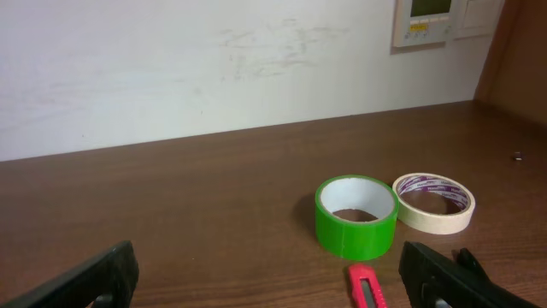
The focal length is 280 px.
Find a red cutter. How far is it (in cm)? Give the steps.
Location: (367, 295)
Edge pixels: (352, 292), (378, 283)
Size in the image = sqrt((378 - 352)**2 + (292 - 283)**2) = 28 px
Real size ~ 2.6 cm
Distance from the camera = focal length * real size / size in the image = 280 * 2.6 / 28 = 26.0 cm
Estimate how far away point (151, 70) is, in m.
0.55
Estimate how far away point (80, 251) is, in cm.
34.3
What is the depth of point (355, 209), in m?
0.36
